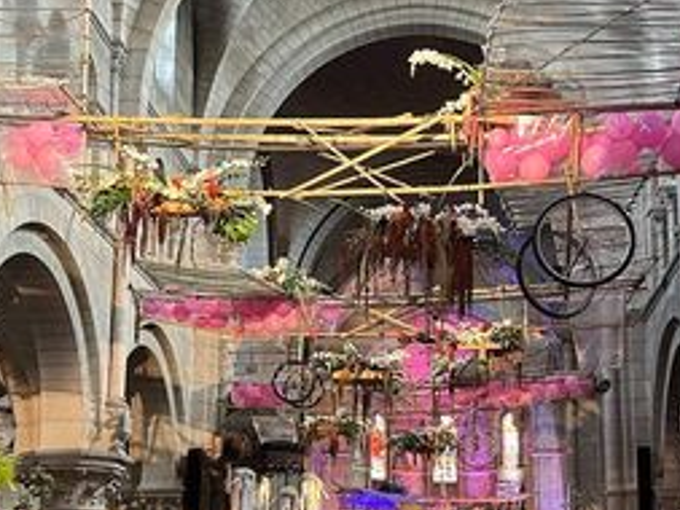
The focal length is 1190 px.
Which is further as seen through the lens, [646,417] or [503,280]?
[503,280]

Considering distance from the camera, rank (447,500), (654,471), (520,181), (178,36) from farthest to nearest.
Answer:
(447,500)
(178,36)
(654,471)
(520,181)

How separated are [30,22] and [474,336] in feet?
32.1

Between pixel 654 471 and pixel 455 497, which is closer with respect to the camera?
pixel 654 471

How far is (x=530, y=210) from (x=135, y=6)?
10.9 meters

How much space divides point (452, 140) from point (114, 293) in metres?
8.23

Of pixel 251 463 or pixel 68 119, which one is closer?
pixel 68 119

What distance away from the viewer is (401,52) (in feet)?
113

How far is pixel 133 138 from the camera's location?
13054mm

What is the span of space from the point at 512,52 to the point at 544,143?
1.21 meters

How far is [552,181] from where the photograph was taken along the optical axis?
11.9 meters

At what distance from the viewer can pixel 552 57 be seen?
39.8ft

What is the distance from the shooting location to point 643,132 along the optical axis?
11.7m

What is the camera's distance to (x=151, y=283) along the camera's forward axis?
20708mm

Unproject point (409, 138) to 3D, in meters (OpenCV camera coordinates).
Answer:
(0.71, -1.18, 12.29)

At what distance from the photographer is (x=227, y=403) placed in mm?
26071

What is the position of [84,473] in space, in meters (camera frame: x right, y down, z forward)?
(-3.69, 3.17, 17.15)

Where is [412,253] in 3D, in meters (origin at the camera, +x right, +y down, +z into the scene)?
(0.80, -0.01, 13.19)

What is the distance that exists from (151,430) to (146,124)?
1196 cm

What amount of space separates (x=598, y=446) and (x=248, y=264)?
9.57m

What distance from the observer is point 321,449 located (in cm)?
3706

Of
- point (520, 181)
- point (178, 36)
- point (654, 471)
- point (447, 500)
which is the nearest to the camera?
point (520, 181)

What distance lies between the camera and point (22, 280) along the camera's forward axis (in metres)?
16.4
